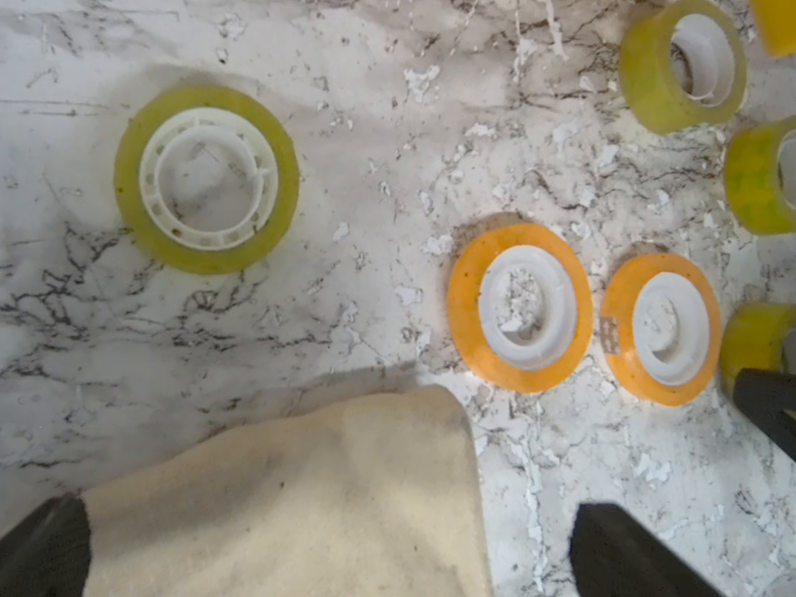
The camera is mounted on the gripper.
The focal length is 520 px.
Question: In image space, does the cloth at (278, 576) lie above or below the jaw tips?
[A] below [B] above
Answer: [A]

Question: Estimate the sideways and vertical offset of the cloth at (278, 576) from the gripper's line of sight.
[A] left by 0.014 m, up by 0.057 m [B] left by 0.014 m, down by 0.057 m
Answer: [B]

